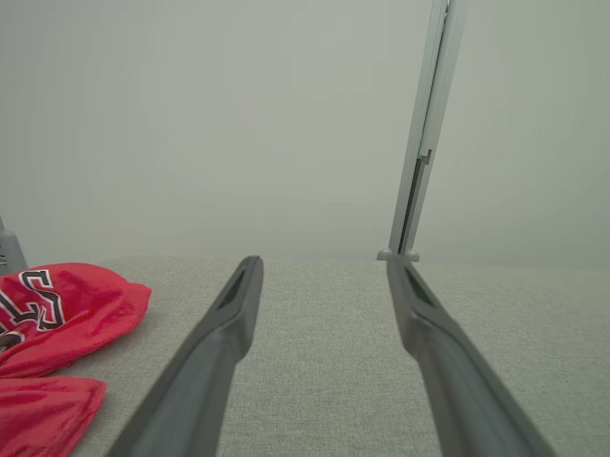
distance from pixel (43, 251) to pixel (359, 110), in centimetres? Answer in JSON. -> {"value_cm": 85.6}
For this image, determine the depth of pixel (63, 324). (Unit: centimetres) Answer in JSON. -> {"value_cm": 28.1}
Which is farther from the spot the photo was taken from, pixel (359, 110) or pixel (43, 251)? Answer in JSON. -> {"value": "pixel (43, 251)"}
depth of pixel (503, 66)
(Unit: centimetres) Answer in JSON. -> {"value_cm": 62.7}
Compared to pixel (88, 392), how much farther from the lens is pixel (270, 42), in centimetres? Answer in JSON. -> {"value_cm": 42.3}
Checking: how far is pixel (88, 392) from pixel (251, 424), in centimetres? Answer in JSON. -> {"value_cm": 11.1}
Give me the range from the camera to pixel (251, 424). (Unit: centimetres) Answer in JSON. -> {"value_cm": 21.5}
